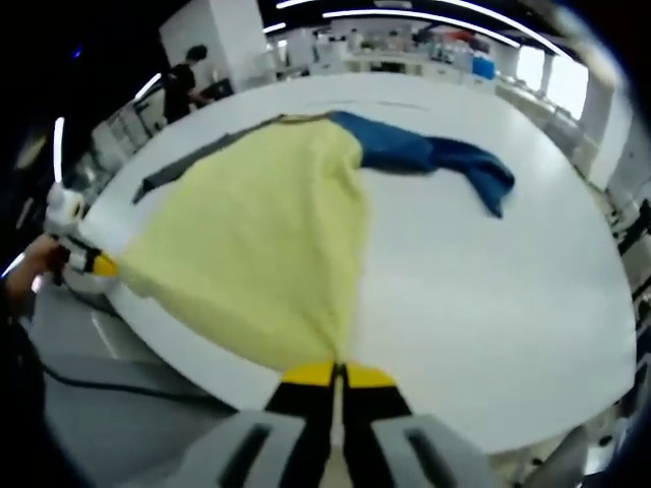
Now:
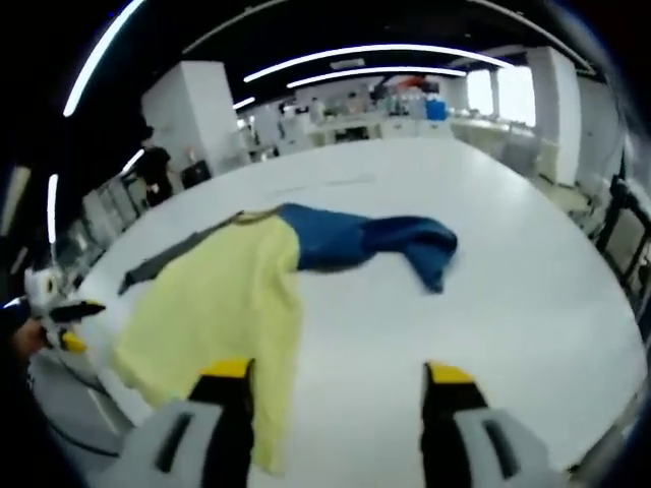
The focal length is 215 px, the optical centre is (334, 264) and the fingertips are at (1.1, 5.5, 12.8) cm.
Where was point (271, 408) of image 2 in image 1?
[336, 306]
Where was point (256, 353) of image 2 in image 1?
[317, 242]
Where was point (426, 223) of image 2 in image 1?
[487, 155]
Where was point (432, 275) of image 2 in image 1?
[494, 201]
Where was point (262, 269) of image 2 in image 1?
[321, 162]
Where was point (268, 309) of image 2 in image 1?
[329, 199]
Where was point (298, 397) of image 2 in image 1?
[364, 295]
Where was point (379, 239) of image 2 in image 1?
[444, 156]
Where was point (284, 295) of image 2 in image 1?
[349, 187]
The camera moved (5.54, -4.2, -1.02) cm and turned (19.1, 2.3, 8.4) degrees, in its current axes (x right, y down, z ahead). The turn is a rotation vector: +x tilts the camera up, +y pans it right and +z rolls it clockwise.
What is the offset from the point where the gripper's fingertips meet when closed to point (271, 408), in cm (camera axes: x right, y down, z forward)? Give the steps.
Same point in image 1: (336, 306)
Lens distortion: too large to triangulate
Depth ≈ 14.1 cm
Right of the camera ≈ -5.2 cm
Down from the camera ≈ 11.8 cm
Offset = (right, down, depth) − fingertips = (-5.2, 11.8, 14.1) − (1.1, 5.5, 12.8) = (-6.3, 6.3, 1.3) cm
Between the fingers? no
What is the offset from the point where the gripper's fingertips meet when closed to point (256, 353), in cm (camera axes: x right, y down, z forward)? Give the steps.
Same point in image 1: (317, 242)
Lens distortion: too large to triangulate
Depth ≈ 18.5 cm
Right of the camera ≈ -7.5 cm
Down from the camera ≈ 8.6 cm
Offset = (right, down, depth) − fingertips = (-7.5, 8.6, 18.5) − (1.1, 5.5, 12.8) = (-8.6, 3.1, 5.7) cm
Between the fingers? no
